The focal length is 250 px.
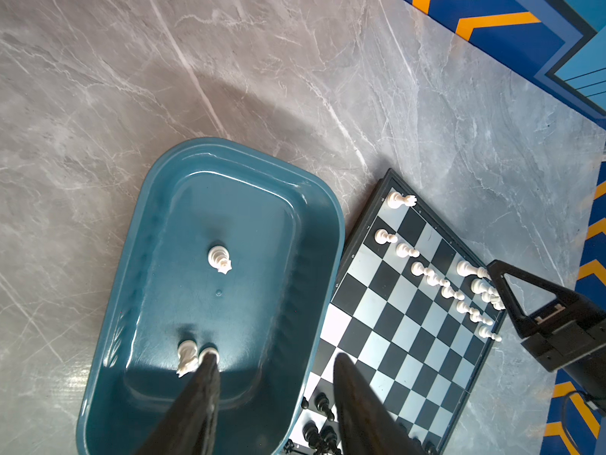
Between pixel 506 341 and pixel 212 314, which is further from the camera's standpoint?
pixel 506 341

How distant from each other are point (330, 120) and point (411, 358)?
30.1 cm

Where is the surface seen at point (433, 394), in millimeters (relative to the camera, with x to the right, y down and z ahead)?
(180, 219, 383)

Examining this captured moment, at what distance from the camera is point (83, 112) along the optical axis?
7.36 inches

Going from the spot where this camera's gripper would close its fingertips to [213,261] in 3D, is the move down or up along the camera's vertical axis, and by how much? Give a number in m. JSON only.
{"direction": "up", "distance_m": 0.020}

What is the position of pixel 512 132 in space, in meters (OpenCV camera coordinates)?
(0.325, -0.139, 0.434)

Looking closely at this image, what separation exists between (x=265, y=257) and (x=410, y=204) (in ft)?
0.541

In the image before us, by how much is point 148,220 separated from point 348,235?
0.701 ft

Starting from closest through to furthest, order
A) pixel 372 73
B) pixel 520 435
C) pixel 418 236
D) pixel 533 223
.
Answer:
pixel 372 73 < pixel 418 236 < pixel 533 223 < pixel 520 435

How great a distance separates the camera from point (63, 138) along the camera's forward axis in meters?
0.183

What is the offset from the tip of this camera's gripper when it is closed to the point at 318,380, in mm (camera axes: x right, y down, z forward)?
(26, 111, 198)

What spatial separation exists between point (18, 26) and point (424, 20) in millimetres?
411

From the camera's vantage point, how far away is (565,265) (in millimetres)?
549

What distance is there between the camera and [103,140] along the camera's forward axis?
19.5 centimetres

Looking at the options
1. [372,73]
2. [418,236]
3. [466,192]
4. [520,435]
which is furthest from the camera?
[520,435]

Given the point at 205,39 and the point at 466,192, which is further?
the point at 466,192

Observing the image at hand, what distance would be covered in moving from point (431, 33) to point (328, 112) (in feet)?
0.601

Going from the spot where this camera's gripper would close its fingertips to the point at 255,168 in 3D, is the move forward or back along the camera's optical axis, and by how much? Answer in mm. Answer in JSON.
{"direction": "forward", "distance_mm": 121}

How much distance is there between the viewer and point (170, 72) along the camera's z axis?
0.212 metres

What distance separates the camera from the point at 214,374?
0.282 ft

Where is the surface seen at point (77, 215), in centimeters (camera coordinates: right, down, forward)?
(-18.7, -0.9, 19.2)

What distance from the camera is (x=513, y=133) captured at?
0.435 m

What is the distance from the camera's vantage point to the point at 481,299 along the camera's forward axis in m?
0.405

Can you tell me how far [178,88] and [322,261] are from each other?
7.74 inches

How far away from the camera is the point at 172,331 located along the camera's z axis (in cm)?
23.2

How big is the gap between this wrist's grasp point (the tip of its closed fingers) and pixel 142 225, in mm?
135
